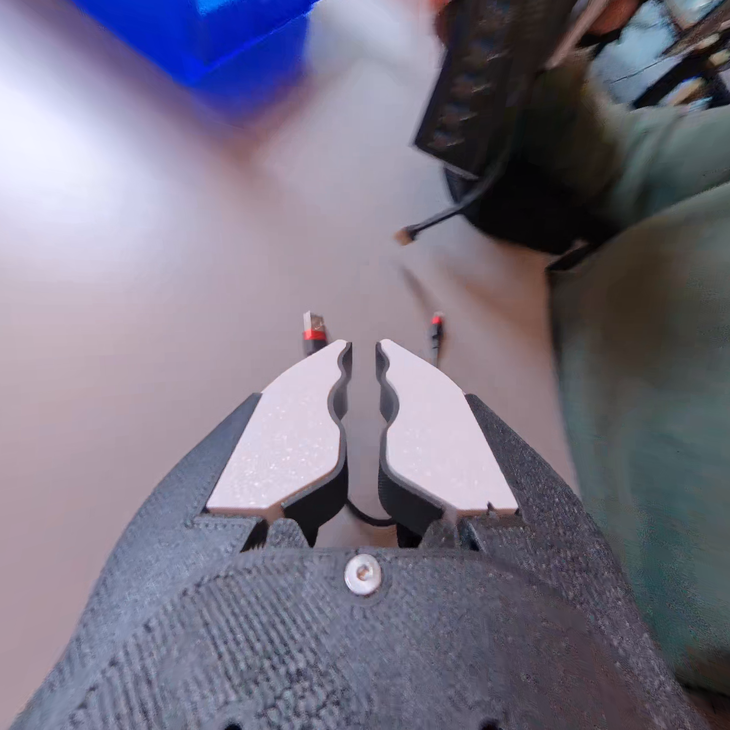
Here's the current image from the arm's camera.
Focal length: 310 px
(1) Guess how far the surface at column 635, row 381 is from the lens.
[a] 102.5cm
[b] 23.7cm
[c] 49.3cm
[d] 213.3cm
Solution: b
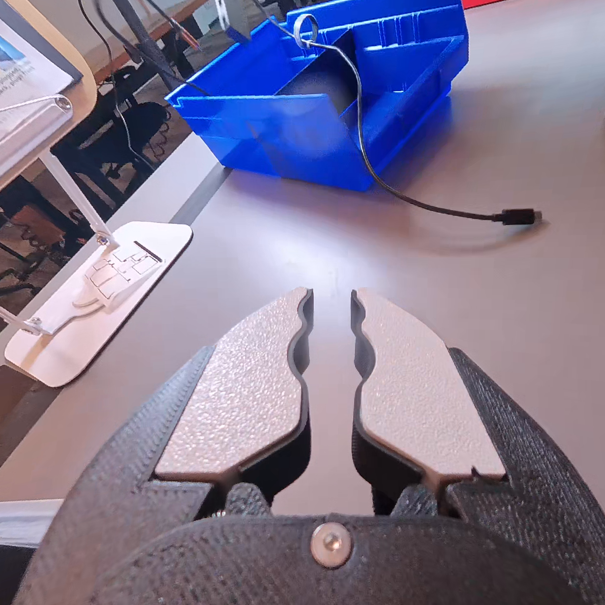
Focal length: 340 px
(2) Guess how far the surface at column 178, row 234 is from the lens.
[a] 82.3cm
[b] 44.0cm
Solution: b
